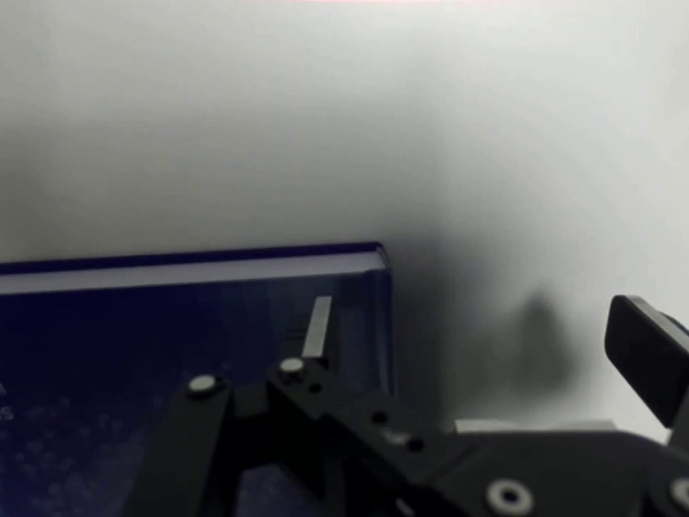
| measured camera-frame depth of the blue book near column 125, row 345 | 173 millimeters |
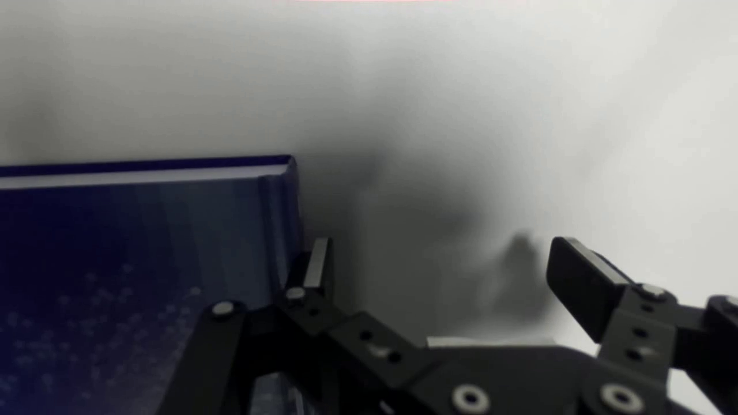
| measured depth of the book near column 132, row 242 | 137 millimeters |
